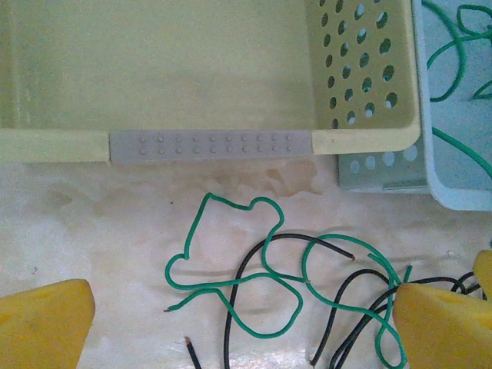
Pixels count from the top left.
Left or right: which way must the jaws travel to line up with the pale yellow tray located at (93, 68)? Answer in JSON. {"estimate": "left"}
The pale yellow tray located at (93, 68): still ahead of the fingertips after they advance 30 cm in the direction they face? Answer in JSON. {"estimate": false}
